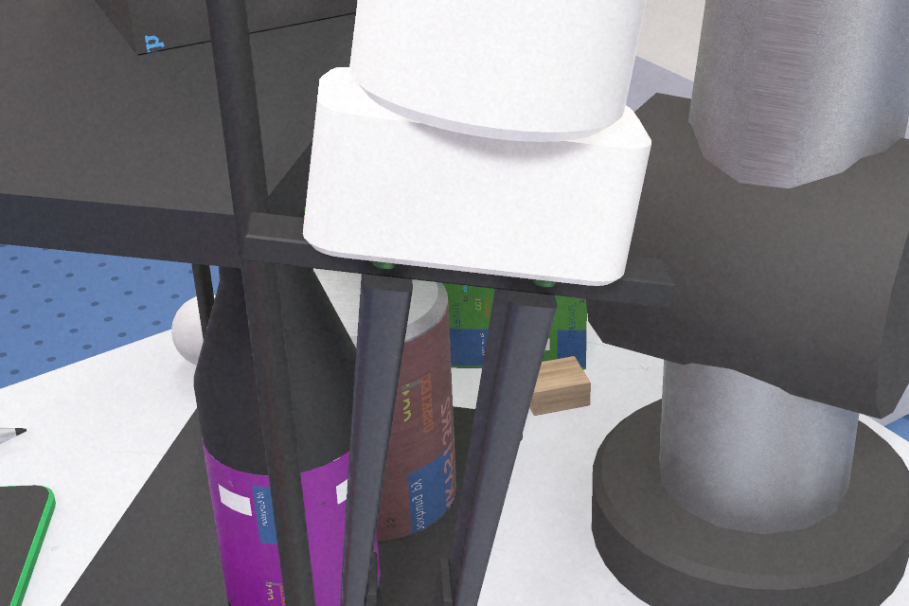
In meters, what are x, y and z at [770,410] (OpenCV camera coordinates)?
(0.126, 0.043, 0.565)

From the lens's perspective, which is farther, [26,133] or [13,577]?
[13,577]

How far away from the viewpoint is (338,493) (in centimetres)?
50.4

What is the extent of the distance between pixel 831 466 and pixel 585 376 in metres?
0.173

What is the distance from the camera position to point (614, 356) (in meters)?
0.779

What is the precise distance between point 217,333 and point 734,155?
202mm

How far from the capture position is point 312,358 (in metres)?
0.479

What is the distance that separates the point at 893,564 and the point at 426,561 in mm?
198

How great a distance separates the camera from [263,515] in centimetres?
50.0

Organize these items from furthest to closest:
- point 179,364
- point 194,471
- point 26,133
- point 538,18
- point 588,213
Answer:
1. point 179,364
2. point 194,471
3. point 26,133
4. point 588,213
5. point 538,18

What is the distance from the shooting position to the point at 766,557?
1.921 feet

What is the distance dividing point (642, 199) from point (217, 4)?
0.265 m

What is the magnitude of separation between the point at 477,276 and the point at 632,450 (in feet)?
1.192

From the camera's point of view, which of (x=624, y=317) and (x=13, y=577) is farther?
(x=13, y=577)

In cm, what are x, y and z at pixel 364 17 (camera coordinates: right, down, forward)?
(-1.8, -5.6, 27.6)

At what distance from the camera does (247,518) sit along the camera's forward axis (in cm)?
50.4

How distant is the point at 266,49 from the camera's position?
439 millimetres

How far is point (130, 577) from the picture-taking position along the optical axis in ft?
2.028

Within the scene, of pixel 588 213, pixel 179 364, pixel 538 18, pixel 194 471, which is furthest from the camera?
pixel 179 364

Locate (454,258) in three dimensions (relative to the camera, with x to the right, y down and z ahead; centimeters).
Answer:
(0.0, -0.9, 29.2)

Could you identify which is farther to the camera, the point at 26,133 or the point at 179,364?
the point at 179,364

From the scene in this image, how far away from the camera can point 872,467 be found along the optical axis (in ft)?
2.077

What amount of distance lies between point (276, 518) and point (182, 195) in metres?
0.095
